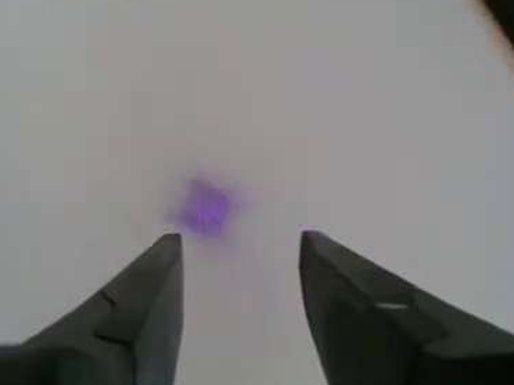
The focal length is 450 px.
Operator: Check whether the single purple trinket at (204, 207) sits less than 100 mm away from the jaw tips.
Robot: yes
